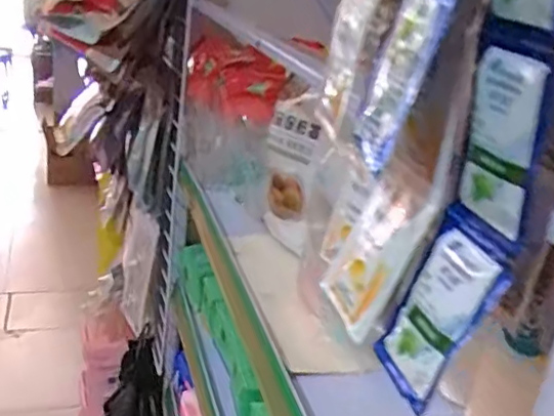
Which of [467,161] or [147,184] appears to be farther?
[147,184]

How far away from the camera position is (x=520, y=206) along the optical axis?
0.210 m

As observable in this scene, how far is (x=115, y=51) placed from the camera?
3.400ft

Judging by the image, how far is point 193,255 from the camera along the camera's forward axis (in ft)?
3.561

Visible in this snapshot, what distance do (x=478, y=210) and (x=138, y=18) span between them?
79.8cm

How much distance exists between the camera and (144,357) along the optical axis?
4.038 ft

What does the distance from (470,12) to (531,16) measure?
22 millimetres

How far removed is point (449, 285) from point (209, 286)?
82.7cm

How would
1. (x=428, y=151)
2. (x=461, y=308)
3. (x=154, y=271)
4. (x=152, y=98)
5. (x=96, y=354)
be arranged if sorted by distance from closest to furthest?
(x=461, y=308) < (x=428, y=151) < (x=152, y=98) < (x=154, y=271) < (x=96, y=354)

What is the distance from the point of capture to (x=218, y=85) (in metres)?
0.857

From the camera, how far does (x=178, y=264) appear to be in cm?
113.1

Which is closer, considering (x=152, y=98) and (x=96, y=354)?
(x=152, y=98)

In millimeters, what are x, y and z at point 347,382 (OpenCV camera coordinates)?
(61, 151, 546)

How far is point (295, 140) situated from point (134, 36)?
373mm

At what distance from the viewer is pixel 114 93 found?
1171 millimetres

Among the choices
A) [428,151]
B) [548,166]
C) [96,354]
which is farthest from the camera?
[96,354]

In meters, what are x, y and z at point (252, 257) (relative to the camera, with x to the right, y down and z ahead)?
(-0.032, 0.064, 0.806)

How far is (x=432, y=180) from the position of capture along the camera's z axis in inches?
9.64

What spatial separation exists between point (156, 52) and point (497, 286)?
3.022ft

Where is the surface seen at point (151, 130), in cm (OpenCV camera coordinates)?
(-20.6, -12.6, 102.4)

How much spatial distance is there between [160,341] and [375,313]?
1003mm

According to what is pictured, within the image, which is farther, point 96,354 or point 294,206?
point 96,354

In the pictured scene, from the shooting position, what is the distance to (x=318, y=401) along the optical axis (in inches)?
21.12
